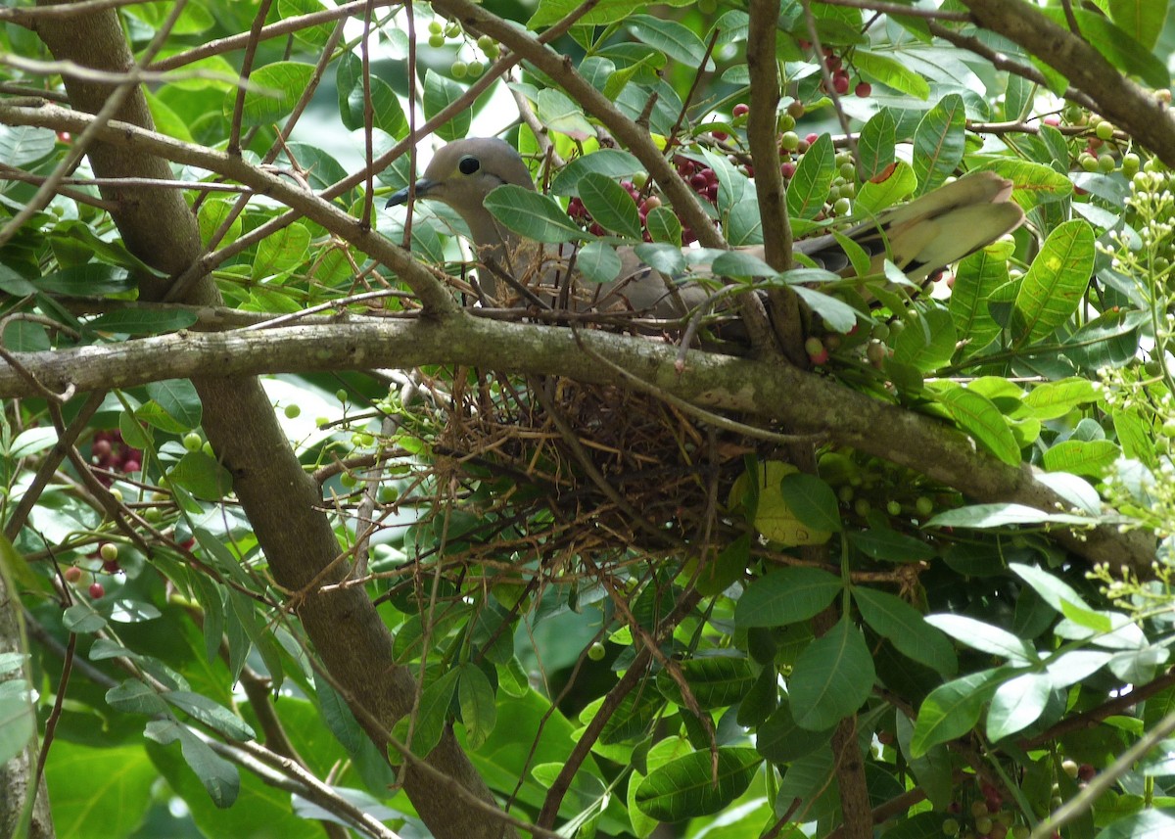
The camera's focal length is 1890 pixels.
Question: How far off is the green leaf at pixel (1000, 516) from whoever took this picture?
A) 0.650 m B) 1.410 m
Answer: A

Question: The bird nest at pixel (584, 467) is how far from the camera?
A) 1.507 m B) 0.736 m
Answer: B

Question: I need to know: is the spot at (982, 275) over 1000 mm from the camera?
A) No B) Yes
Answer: A

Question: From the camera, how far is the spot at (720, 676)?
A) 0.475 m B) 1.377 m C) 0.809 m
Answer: C

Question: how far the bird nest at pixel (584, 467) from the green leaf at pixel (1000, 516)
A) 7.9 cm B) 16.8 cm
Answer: B

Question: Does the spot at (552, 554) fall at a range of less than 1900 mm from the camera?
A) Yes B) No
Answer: A

